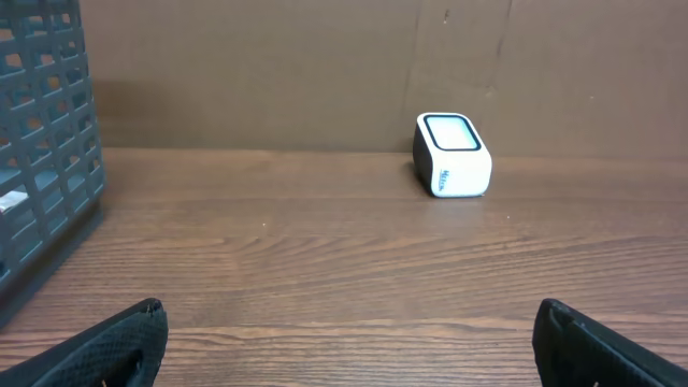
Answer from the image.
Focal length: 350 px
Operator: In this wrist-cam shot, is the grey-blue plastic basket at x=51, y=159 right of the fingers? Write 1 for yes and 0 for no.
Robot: 0
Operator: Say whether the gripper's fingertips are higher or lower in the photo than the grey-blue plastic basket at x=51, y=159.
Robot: lower
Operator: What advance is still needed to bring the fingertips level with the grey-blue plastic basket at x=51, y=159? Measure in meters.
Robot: 0.211 m
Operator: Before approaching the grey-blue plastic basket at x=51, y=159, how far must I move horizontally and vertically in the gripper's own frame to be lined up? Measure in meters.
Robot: 0.255 m to the left, then 0.033 m down
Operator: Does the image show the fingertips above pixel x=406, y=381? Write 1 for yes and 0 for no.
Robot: 1
